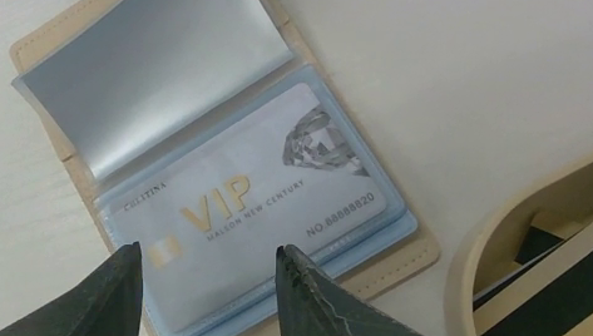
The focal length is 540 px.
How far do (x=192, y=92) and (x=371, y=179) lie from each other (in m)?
0.07

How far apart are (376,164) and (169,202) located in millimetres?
73

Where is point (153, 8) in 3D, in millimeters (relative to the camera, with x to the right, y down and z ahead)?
(-56, -62, 207)

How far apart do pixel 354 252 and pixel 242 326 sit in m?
0.04

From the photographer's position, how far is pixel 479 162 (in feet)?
0.64

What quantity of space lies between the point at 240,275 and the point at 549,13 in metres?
0.14

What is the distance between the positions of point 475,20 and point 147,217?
0.446 feet

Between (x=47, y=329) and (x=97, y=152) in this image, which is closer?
(x=47, y=329)

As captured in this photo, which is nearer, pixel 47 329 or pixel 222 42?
pixel 47 329

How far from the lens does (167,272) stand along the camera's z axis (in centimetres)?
18.3

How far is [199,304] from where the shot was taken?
180 mm

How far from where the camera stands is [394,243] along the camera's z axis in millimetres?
187

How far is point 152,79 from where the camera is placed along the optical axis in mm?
201

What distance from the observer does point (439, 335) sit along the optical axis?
0.600ft

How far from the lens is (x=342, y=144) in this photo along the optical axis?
18.9 centimetres

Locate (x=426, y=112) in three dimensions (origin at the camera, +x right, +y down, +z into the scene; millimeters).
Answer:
(44, -19, 199)

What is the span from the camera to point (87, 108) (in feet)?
0.66

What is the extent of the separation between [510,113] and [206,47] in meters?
0.11

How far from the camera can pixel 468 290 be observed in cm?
14.4

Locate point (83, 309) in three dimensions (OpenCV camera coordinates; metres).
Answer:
(-0.038, 0.025, 0.090)

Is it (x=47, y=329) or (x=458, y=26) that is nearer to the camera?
(x=47, y=329)
